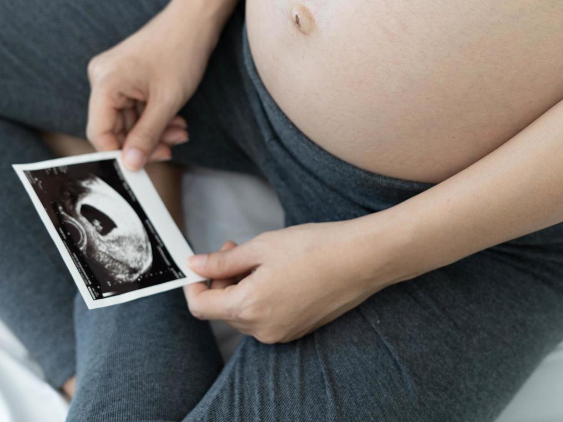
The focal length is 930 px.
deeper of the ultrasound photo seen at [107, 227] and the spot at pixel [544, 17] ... The ultrasound photo seen at [107, 227].
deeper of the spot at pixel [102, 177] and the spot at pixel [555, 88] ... The spot at pixel [102, 177].
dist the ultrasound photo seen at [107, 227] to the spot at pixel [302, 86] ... 13.8 cm.
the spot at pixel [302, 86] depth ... 50.5 cm.
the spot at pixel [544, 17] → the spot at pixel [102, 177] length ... 26.9 cm.
